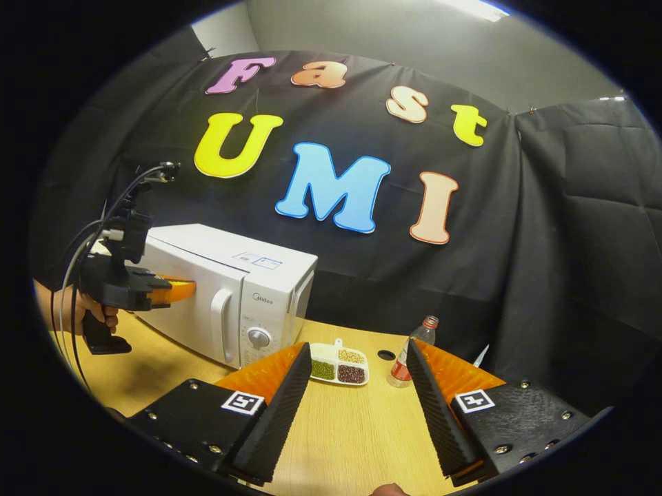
Operator: Of the microwave at (240, 289) and the red label at (401, 371), which is a longer way from the camera?
Robot: the red label
Operator: Need depth of pixel (335, 153) from the camera. Don't use digits.
Robot: seventy-three centimetres
Operator: How far off is pixel (400, 200) from whoever took this picture? Don't use digits.
Robot: seventy-four centimetres
Operator: How far does pixel (478, 224) lie from the point of view of this shot? Don't use digits.
Robot: seventy-two centimetres
Operator: Work out how far pixel (305, 353) is from the camera's viewpoint. Don't use digits.
Robot: thirteen centimetres
Operator: Looking at this photo, what's the depth of pixel (320, 368)? Don't use digits.
Robot: forty centimetres
Operator: Which of these is closer to the viewer: pixel (302, 293) or pixel (440, 154)?
Robot: pixel (302, 293)
Operator: how far away is the red label at (401, 371) from pixel (440, 154)
Don't use digits.
Robot: eighty-six centimetres
